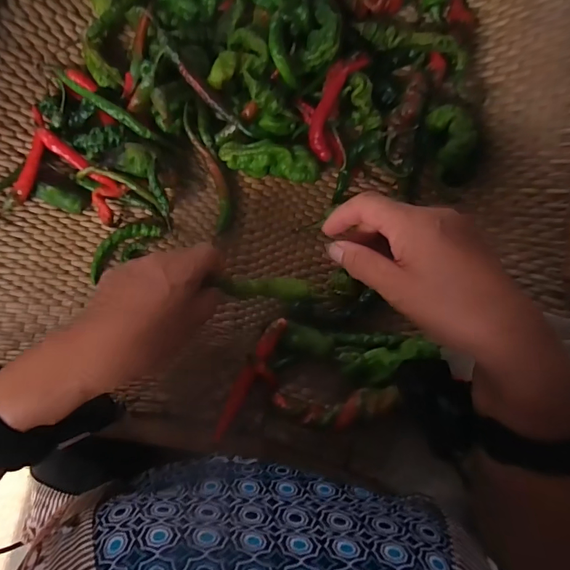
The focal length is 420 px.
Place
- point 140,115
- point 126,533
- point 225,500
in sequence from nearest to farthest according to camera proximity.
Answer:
point 126,533 < point 225,500 < point 140,115

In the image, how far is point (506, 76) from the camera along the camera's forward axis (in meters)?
0.41

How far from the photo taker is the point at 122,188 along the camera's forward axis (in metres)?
0.37

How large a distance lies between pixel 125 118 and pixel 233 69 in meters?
0.11

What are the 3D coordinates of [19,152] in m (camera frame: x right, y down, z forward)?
(-0.264, -0.131, 0.378)

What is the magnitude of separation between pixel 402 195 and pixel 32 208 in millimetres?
360

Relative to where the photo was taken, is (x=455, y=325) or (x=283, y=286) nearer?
(x=455, y=325)

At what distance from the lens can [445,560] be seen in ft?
0.82

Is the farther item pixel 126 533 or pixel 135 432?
pixel 135 432

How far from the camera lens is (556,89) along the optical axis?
37.8 cm

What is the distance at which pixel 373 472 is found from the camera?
13.98 inches

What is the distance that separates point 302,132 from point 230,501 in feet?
1.03

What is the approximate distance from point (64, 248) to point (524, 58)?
46.6 cm

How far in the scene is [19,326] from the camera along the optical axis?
1.126ft

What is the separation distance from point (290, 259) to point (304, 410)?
14.0cm

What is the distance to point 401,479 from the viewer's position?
353mm

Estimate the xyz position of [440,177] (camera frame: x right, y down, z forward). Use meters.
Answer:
(0.140, -0.100, 0.392)

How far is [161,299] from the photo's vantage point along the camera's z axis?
0.26 metres

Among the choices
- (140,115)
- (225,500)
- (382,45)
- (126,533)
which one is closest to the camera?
(126,533)

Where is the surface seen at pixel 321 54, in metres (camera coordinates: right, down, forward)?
(0.032, -0.212, 0.373)

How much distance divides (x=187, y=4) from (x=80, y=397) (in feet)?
1.25

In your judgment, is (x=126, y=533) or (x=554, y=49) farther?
(x=554, y=49)

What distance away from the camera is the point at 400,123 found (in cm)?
38.3
